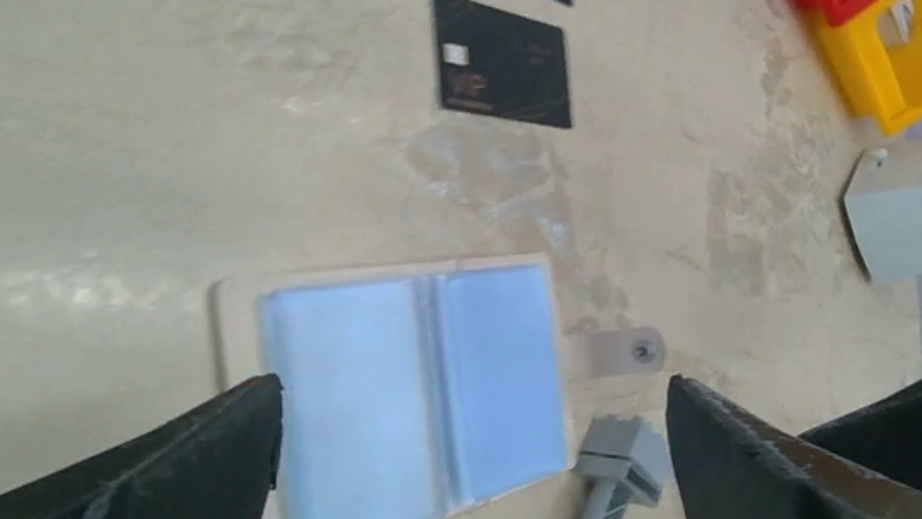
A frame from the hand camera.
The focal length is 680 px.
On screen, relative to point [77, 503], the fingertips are higher.
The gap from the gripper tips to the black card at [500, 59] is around 8.3 in.
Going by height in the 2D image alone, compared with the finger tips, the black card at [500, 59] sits higher.
